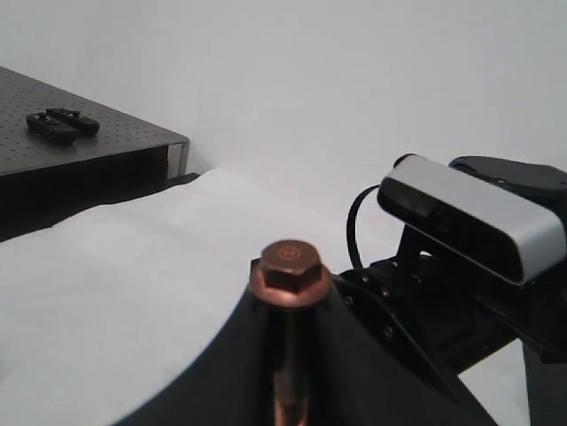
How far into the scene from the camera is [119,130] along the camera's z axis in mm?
844

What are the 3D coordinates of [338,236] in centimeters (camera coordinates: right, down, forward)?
(9.4, 7.3, 75.3)

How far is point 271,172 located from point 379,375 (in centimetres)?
77.7

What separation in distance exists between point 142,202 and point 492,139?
55.0cm

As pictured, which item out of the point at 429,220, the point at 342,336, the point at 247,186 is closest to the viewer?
the point at 342,336

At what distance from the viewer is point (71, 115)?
76.2cm

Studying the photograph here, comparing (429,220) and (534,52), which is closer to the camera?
(429,220)

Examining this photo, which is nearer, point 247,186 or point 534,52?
point 534,52

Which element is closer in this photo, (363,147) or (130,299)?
(130,299)

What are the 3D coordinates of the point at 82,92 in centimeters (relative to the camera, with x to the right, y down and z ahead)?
(-45.8, -23.0, 100.3)

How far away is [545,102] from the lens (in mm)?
625

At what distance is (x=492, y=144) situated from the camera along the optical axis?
2.195ft

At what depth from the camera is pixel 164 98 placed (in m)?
0.91

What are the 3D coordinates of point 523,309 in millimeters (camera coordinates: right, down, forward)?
(110, 53, 204)

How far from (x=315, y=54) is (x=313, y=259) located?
2.279 ft

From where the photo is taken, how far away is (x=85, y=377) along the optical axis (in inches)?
14.63

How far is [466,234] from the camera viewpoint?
176 millimetres

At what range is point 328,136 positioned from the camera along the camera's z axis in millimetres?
776

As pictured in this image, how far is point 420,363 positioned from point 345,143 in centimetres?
61.2

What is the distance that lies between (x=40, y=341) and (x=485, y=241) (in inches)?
15.36

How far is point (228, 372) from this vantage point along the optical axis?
2.92 inches

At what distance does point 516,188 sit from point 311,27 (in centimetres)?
62.0

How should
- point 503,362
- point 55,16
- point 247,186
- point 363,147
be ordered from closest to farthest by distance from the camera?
point 503,362 → point 363,147 → point 247,186 → point 55,16
